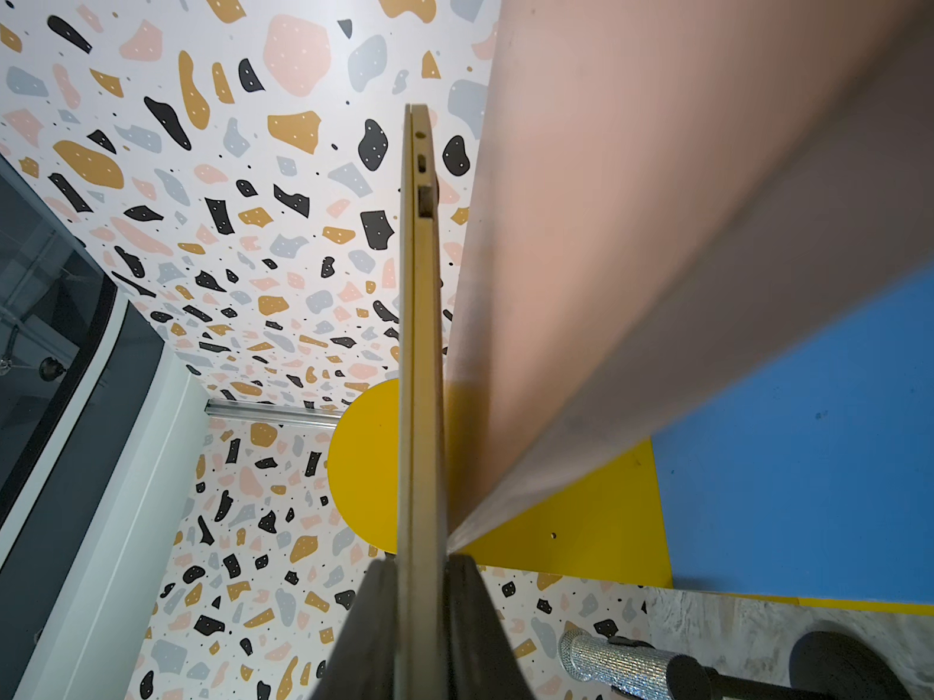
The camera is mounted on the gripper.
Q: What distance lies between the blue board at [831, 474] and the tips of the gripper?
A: 13.1 inches
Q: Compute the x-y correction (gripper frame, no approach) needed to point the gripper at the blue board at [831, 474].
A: 11.0 inches to the right and 4.1 inches down
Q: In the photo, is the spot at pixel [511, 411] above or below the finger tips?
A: above
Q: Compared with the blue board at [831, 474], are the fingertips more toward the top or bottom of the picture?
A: bottom
